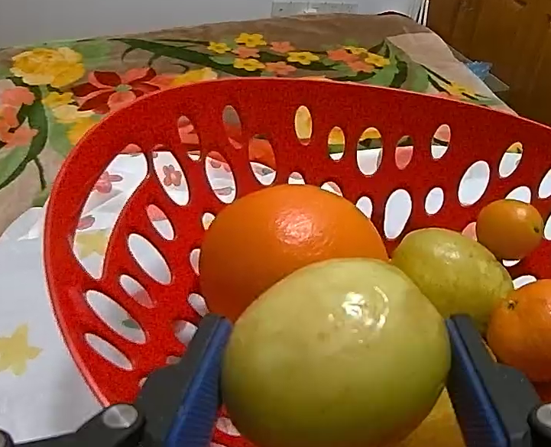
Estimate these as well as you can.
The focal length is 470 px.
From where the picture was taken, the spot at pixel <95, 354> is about 0.120 m away.
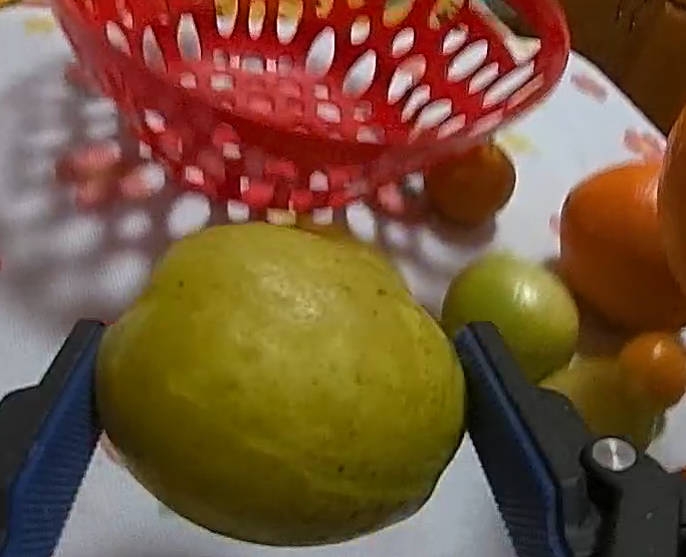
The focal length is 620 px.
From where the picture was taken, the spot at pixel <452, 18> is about 0.324 m away.
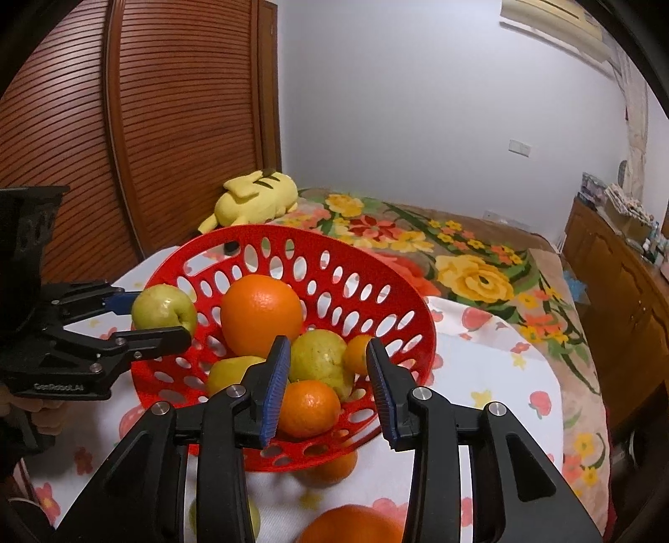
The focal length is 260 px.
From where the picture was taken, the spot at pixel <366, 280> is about 0.255 m away.
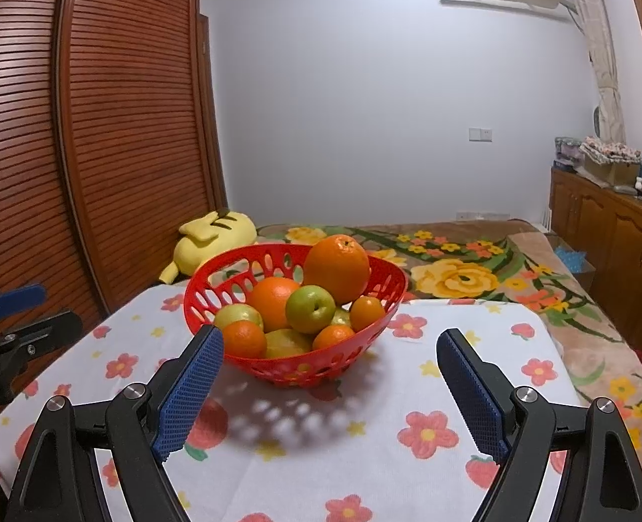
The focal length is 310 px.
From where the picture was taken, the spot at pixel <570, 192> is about 1.492 m away.
